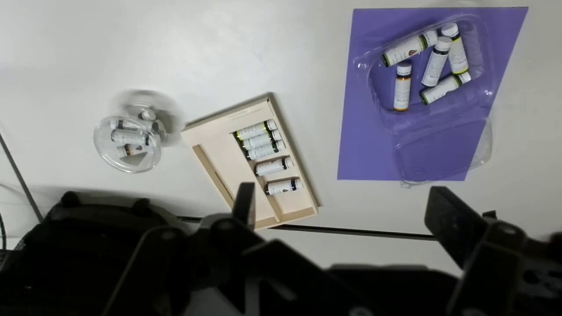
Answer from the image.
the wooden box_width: 0.192m
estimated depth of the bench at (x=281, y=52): 0.538m
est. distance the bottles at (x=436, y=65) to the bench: 0.248m
